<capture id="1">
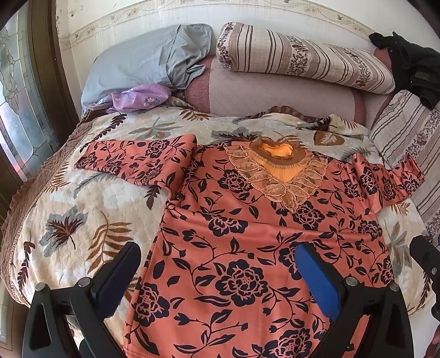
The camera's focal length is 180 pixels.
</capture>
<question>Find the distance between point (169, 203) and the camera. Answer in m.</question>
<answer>0.323 metres</answer>
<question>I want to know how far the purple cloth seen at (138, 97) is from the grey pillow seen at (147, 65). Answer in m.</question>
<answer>0.175 metres</answer>
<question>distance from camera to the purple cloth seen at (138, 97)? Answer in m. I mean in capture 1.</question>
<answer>0.547 metres</answer>
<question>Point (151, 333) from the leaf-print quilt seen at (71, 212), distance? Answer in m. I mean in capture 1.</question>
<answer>0.312 metres</answer>
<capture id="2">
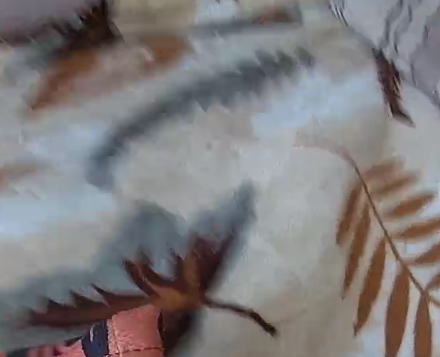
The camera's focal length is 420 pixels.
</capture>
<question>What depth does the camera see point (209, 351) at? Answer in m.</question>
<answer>0.164 metres</answer>
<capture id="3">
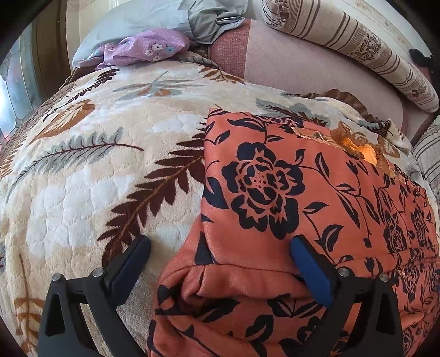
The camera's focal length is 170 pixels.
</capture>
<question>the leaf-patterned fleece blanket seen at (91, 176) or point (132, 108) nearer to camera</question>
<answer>The leaf-patterned fleece blanket seen at (91, 176)</answer>
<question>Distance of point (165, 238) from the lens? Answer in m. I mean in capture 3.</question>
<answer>0.105 metres</answer>
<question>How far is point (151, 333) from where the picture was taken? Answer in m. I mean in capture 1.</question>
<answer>0.169 metres</answer>
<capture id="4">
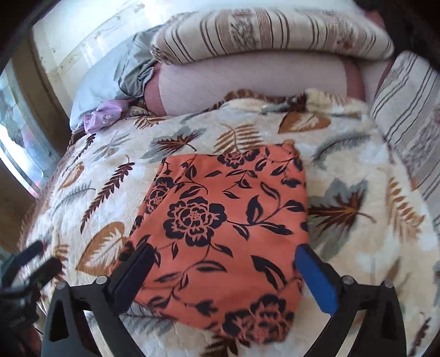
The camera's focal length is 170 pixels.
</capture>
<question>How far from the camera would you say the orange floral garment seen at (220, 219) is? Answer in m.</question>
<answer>0.202 metres</answer>
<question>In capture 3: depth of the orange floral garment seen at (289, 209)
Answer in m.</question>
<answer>0.110 metres</answer>
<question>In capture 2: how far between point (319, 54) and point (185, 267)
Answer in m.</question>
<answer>0.257 metres</answer>
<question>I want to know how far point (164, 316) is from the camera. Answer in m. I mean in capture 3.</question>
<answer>0.065 metres</answer>
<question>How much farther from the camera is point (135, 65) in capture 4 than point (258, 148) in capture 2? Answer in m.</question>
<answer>0.184 metres</answer>
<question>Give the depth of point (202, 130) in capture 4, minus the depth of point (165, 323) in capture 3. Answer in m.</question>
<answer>0.336 metres</answer>
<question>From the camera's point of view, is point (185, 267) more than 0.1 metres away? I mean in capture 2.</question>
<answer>Yes</answer>
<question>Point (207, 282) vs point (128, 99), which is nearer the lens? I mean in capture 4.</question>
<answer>Point (207, 282)</answer>
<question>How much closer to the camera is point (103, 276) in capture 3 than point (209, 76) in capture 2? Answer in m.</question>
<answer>0.285 metres</answer>
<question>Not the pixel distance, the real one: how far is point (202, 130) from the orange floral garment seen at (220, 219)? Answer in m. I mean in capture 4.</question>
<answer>0.275 metres</answer>
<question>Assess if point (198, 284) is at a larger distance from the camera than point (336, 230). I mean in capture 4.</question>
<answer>No</answer>
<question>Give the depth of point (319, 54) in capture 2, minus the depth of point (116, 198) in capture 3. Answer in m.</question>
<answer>0.251 metres</answer>
